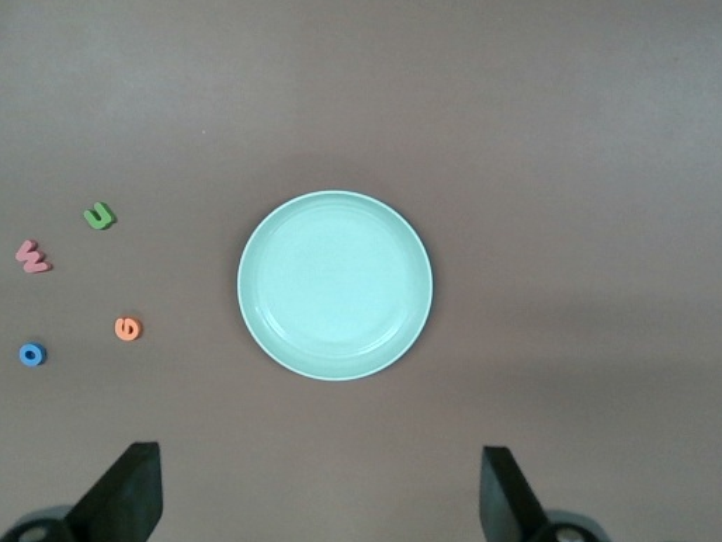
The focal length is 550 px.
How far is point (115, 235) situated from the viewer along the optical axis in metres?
0.573

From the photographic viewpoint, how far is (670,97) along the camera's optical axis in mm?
538

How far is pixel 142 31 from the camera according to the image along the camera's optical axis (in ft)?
1.751

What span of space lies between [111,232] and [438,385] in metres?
0.387

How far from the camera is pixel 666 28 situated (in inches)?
20.70

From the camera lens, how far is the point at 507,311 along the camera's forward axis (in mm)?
580

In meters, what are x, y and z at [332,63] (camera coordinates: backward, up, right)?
(-0.537, 0.207, -0.029)

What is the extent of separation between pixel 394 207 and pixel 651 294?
11.38 inches

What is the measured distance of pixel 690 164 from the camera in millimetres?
549

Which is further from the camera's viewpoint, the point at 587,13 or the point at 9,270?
the point at 9,270

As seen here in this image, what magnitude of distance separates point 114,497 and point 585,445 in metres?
0.591

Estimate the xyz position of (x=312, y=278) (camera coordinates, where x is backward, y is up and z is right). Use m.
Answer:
(-0.574, -0.008, -0.051)

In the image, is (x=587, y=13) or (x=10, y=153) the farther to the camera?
(x=10, y=153)

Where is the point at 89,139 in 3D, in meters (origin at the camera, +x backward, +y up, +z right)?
(-0.555, 0.135, -0.280)

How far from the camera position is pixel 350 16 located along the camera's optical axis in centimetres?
52.8

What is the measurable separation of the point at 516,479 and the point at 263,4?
52.3 cm

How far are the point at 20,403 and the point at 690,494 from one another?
2.508ft

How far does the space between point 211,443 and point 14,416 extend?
22.5 cm

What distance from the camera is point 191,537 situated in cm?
63.8

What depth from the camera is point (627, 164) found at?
0.551 m
